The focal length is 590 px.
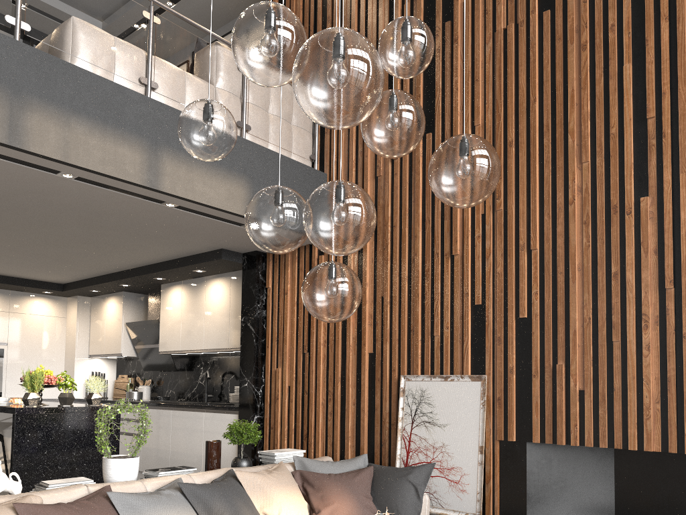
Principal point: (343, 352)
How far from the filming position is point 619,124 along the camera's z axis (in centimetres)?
366

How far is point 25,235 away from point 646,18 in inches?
197

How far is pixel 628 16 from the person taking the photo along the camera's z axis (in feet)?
12.0

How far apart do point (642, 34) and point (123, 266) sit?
5.23 meters

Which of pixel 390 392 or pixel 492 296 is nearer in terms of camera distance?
pixel 492 296

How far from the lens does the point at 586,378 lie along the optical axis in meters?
3.69

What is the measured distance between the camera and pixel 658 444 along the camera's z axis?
11.2 ft

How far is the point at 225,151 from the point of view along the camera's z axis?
1.86 m

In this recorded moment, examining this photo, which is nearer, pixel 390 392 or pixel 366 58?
pixel 366 58

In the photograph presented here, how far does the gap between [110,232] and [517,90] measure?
11.3 ft

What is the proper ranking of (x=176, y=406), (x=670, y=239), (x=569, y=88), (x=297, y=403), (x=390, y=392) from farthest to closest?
1. (x=176, y=406)
2. (x=297, y=403)
3. (x=390, y=392)
4. (x=569, y=88)
5. (x=670, y=239)

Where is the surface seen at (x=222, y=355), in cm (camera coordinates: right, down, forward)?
(-141, 3, 684)

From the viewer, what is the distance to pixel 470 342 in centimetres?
424

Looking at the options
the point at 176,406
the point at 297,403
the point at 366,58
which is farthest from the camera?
the point at 176,406

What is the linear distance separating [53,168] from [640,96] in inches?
142

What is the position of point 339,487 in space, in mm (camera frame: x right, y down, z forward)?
(-20, 889, 3892)

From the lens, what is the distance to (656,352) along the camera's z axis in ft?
11.3

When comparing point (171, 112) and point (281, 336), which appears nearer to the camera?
point (171, 112)

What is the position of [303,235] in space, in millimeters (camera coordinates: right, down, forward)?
(-140, -413, 2052)

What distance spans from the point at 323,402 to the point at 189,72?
277 centimetres

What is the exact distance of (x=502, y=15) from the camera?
420cm

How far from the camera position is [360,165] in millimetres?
4991

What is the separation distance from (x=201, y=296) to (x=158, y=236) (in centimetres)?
139
